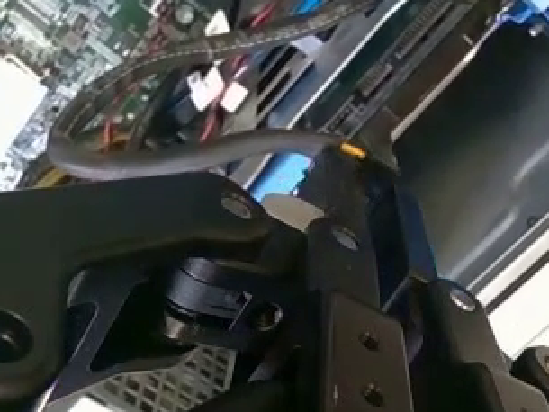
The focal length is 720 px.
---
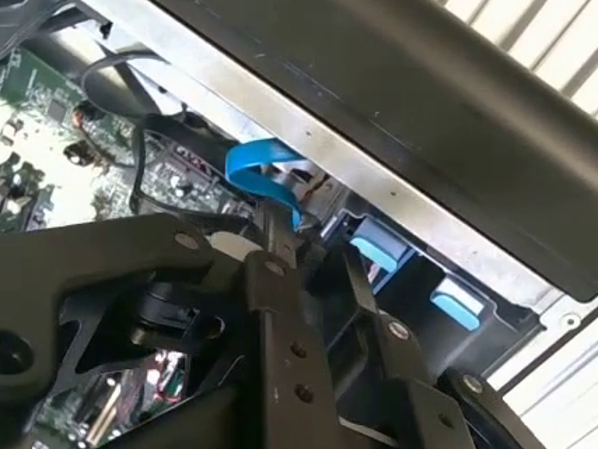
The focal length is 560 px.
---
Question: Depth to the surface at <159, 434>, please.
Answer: 7.3 centimetres

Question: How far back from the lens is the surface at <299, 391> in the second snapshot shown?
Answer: 8.4 centimetres

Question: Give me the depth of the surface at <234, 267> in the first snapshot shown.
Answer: 10.6 centimetres

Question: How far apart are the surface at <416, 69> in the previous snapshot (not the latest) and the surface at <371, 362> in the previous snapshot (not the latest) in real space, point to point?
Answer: 11.3 centimetres

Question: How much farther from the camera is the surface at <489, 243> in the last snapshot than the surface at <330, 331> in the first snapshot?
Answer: 6.0 centimetres

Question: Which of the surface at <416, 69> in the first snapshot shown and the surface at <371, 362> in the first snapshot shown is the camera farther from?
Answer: the surface at <416, 69> in the first snapshot shown

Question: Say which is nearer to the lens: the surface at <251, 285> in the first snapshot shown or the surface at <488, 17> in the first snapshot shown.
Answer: the surface at <251, 285> in the first snapshot shown

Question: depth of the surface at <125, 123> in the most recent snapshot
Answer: 33.1 centimetres

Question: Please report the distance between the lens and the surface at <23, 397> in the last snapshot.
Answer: 6.4 centimetres

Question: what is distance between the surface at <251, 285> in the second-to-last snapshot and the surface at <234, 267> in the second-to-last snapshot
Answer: 0.5 centimetres

